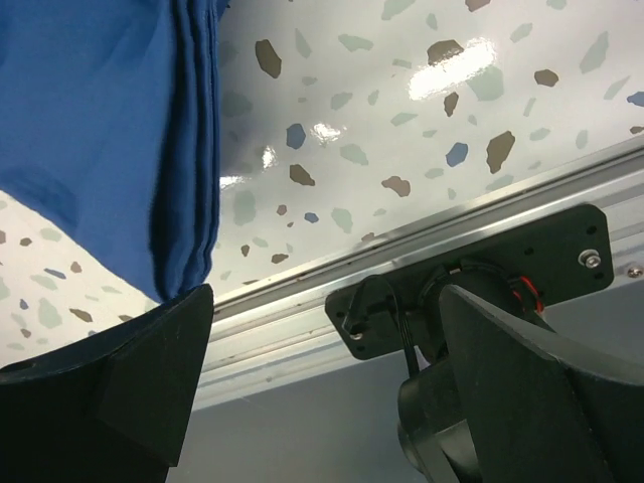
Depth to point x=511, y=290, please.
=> 28.3 cm
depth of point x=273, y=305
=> 31.5 cm
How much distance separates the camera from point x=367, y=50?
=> 21.4 cm
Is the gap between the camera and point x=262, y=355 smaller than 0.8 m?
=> yes
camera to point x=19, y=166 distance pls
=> 25.5 cm
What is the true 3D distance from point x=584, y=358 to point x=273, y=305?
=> 25.7 cm
